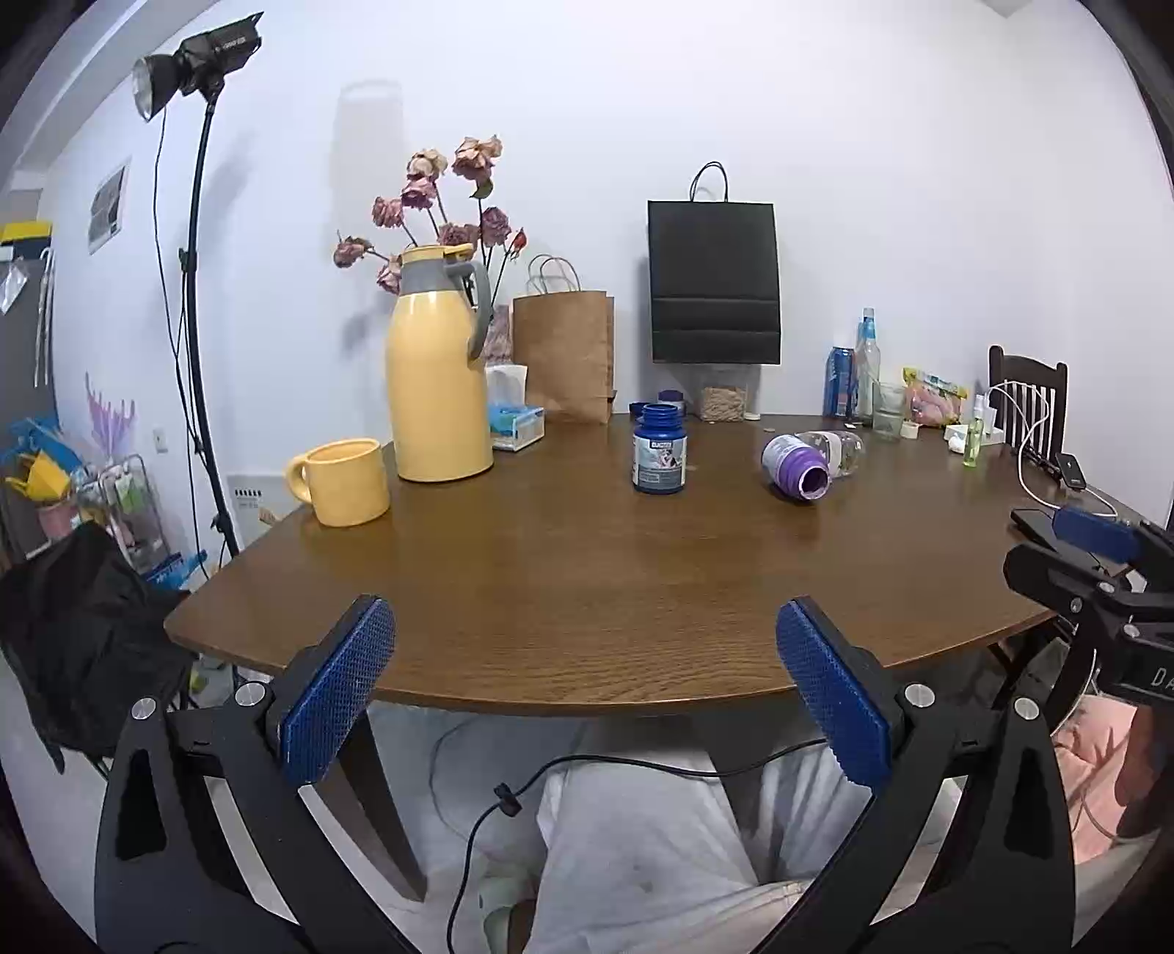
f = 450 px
To fit around the blue jar seen at (659, 452), the fingers should spread 6.2 centimeters.
Between the purple lid seen at (804, 463) and the brown table seen at (588, 588), the lens is nearest to the brown table.
From the camera's viewpoint, the farther of the blue jar seen at (659, 452) and the yellow mug seen at (345, 481) is the blue jar.
The real-world length of the blue jar seen at (659, 452) comes to approximately 10.6 centimeters.
